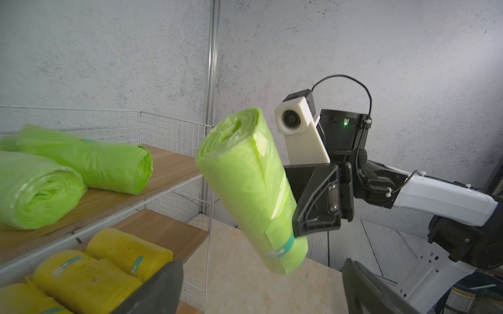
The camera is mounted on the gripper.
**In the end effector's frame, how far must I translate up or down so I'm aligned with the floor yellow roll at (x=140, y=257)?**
Down 15.1cm.

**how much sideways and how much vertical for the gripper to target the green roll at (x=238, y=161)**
Left 1.1cm, up 4.6cm.

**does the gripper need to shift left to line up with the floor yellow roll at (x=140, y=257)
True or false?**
True.

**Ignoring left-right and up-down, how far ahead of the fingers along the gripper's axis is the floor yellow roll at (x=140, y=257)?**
Roughly 12.0cm.

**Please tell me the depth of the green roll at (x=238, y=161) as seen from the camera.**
Roughly 9.8cm.

